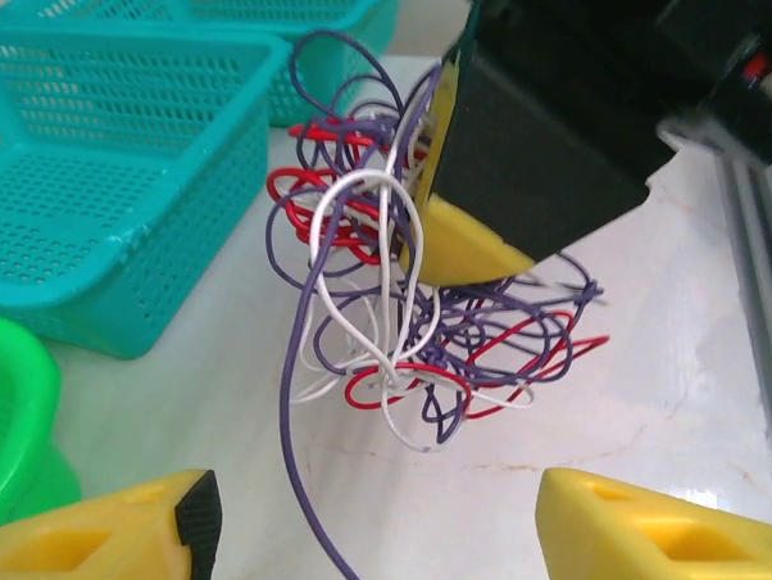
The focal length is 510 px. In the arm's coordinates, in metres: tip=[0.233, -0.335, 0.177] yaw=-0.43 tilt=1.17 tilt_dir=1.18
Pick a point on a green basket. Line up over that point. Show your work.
Green basket: pixel (13, 475)
Where the gripper would land: below the picture
Error right in the picture ~ -0.136 m
Error up in the picture ~ 0.037 m
Picture right, in the arm's axes = (cos(yaw), sin(yaw)) = (cos(-0.43), sin(-0.43)) = (0.909, -0.417)
Picture up, in the arm's axes = (-sin(yaw), cos(yaw)) = (0.417, 0.909)
Move = error right * picture right + error up * picture up = -0.136 * (0.909, -0.417) + 0.037 * (0.417, 0.909) = (-0.108, 0.090) m
Target = tip + move = (0.233, -0.335) + (-0.108, 0.090) = (0.125, -0.245) m
Distance to move = sqrt((-0.108)**2 + 0.090**2) = 0.141 m
Lined up already (within 0.02 m)? 0.141 >= 0.02, so no
